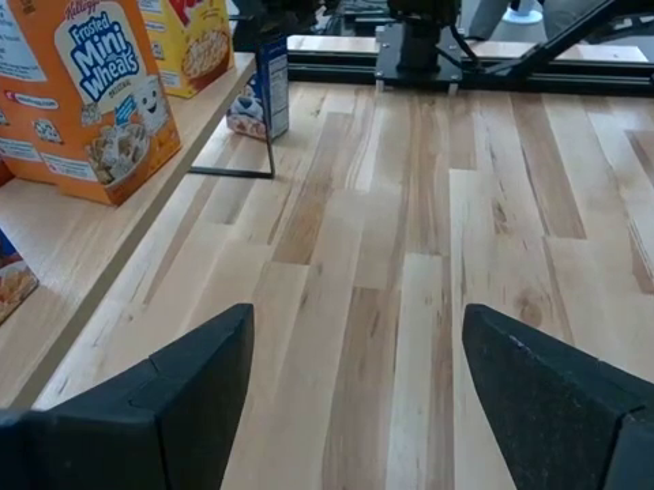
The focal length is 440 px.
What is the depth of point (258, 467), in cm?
29.8
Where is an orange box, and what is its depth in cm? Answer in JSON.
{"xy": [66, 52], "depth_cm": 20.8}
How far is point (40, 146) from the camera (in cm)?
24.5
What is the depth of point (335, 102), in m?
0.643
